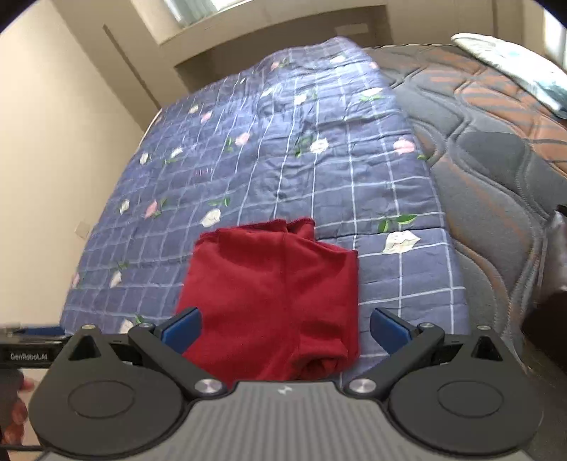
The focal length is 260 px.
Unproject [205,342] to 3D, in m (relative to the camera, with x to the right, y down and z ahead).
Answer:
(-0.104, 0.122, 0.310)

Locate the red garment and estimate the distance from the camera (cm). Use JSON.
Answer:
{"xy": [273, 294], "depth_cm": 32.8}

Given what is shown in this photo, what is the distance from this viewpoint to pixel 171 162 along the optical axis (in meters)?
0.729

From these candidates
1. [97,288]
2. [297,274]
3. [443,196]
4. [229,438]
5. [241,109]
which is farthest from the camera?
[241,109]

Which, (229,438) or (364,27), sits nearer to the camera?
(229,438)

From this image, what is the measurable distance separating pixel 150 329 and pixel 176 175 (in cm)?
67.7

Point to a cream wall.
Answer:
(53, 160)

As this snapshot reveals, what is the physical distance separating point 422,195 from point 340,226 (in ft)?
0.477

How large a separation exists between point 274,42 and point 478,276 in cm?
201.5

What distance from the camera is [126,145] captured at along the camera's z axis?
161.5 centimetres

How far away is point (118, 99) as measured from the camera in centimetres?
147.6

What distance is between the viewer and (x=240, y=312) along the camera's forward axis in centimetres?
32.3

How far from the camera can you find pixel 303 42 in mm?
1535

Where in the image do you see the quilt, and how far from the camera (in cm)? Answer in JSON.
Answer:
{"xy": [319, 170], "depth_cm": 47.5}

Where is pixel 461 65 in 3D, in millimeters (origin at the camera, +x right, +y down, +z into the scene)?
(634, -655, 617)

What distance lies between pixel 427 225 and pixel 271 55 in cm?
97.8

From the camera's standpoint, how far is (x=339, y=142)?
0.508 m

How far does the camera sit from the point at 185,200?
59.6 cm

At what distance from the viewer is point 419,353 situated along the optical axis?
0.070 meters

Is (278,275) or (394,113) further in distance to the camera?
(394,113)
